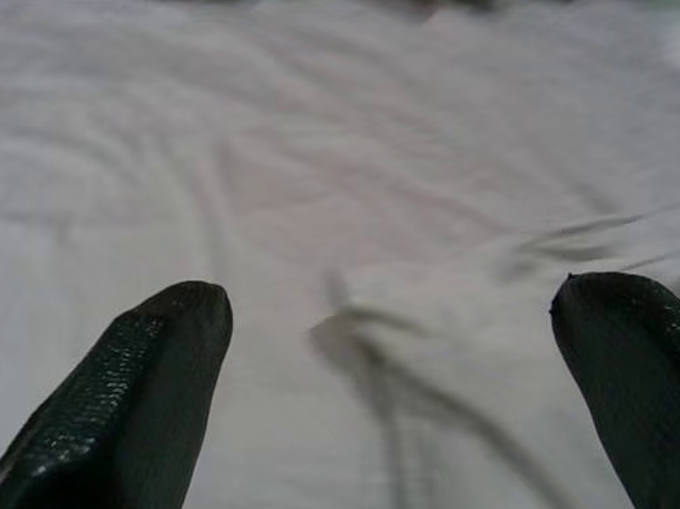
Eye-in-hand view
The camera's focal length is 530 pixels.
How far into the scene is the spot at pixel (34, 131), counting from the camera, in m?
0.572
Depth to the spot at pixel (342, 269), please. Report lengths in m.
0.419
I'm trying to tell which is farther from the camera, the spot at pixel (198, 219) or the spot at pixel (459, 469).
spot at pixel (198, 219)
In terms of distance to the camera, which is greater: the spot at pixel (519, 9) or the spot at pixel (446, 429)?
spot at pixel (519, 9)
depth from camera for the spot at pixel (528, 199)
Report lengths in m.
0.476
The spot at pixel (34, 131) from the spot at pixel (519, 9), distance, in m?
0.742
